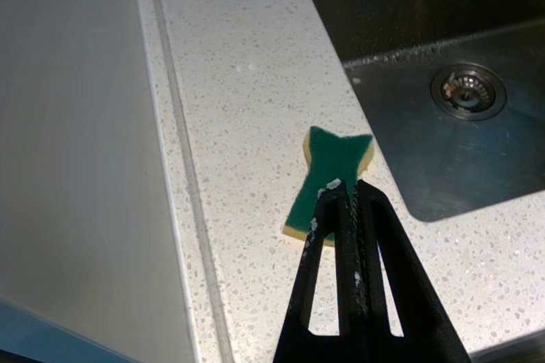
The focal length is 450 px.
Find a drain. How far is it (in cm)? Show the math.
Pixel: (468, 90)
Edges: (431, 91), (505, 91)
Size in the image = 505 - 431 = 74 px
True size ≈ 11.8 cm
Depth = focal length * true size / size in the image = 450 * 11.8 / 74 = 71.8 cm
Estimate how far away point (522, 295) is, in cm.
31.5
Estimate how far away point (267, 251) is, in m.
0.329
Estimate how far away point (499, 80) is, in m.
0.715
